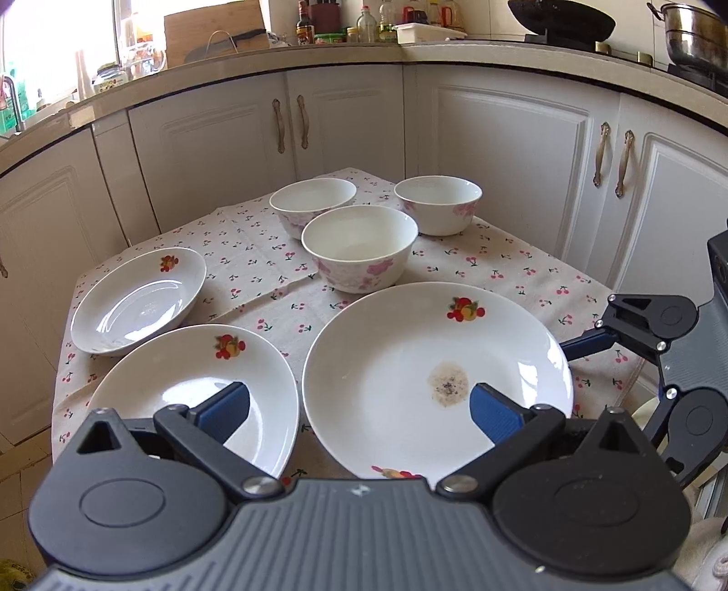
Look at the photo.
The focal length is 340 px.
- the spot at pixel (470, 167) distance from the spot at pixel (408, 454) (cm): 83.0
- far object the spot at pixel (514, 347) vs the spot at pixel (408, 454): spot at pixel (514, 347)
- which nearer the spot at pixel (588, 188) or the spot at pixel (241, 292): spot at pixel (241, 292)
- closer to camera (the spot at pixel (470, 167) vs the spot at pixel (291, 79)): spot at pixel (291, 79)
